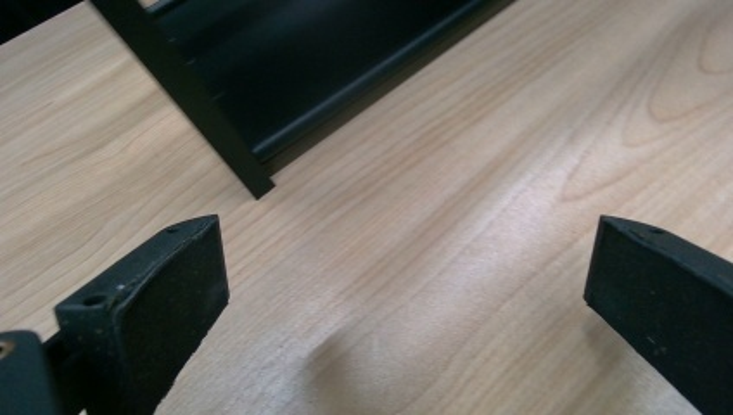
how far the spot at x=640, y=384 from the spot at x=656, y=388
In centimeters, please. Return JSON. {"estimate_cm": 0.8}
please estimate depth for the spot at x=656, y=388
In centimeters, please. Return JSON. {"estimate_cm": 12.5}
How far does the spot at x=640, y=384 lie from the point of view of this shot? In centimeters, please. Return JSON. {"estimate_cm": 13.2}
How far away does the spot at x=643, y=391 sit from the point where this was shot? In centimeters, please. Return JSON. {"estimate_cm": 12.9}
